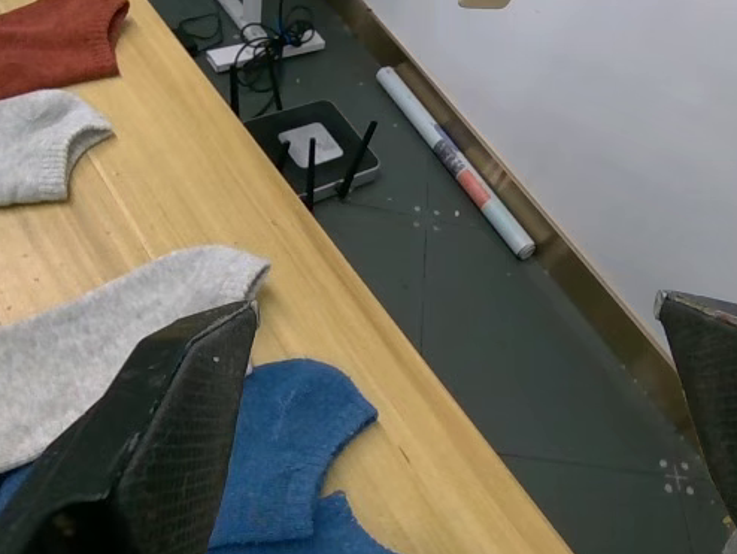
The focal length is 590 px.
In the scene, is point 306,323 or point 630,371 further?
point 630,371

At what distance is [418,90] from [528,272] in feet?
1.68

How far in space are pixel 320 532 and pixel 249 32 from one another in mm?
1297

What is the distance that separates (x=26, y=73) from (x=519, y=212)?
3.221 ft

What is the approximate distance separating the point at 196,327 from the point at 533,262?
3.903 feet

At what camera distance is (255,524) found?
271mm

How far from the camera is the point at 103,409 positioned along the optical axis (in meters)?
0.07

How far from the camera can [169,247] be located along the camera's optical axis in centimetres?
36.0

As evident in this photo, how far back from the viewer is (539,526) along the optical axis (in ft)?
1.01

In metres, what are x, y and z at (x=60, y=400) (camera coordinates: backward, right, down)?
(-0.290, -0.147, 0.059)

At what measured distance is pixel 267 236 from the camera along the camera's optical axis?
1.236ft

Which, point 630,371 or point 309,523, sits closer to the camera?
point 309,523

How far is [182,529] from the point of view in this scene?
0.07 m

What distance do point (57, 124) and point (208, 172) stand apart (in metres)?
0.10

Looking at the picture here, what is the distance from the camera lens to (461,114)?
4.249 ft

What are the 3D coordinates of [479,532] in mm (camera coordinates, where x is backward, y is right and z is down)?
(-300, 57, 130)

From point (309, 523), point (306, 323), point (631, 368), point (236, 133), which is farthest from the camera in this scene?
point (631, 368)

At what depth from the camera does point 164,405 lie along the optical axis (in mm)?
69

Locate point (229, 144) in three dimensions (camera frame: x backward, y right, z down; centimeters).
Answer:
(-41.4, -9.8, -9.4)

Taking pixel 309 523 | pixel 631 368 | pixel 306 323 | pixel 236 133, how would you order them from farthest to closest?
1. pixel 631 368
2. pixel 236 133
3. pixel 306 323
4. pixel 309 523

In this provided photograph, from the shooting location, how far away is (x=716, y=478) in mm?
84

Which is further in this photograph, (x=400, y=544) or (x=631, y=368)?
(x=631, y=368)

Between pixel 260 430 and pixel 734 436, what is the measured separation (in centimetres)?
25.2
